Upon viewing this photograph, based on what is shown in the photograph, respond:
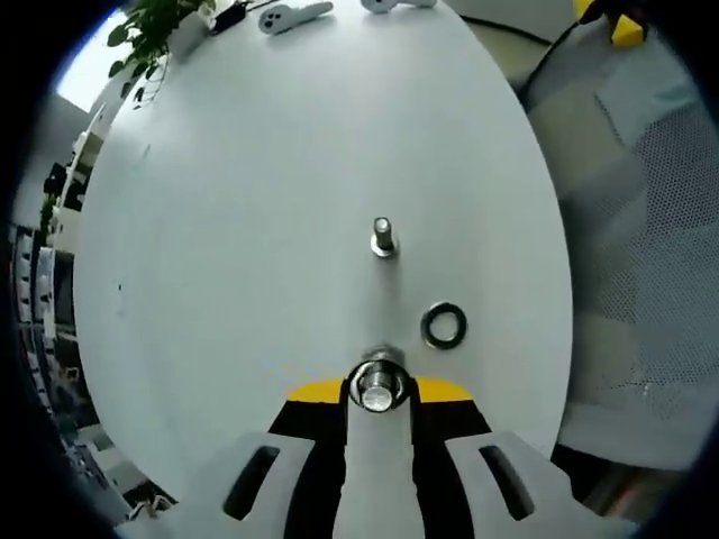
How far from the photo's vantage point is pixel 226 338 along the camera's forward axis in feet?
0.615

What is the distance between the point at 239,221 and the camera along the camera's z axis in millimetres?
194

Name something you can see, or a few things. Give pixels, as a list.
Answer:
- bolt-like silver stud [379,382]

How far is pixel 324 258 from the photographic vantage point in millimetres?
185

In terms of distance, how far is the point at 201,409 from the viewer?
0.608 ft

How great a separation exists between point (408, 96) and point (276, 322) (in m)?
0.251

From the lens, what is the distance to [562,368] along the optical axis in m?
0.162

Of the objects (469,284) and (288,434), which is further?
(469,284)

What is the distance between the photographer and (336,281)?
183 millimetres

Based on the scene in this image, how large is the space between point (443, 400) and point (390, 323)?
10.1 centimetres

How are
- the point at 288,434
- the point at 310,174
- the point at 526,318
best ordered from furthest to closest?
the point at 310,174 → the point at 526,318 → the point at 288,434

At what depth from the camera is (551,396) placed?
161 millimetres

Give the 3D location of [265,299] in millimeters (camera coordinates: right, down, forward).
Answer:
(-93, 22, 187)

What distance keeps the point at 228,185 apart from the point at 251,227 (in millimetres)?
62

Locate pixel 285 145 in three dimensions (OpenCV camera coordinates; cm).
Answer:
(-8.7, -12.5, 19.7)

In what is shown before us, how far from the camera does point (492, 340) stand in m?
0.171

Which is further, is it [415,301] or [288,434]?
[415,301]

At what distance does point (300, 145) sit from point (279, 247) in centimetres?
10.1
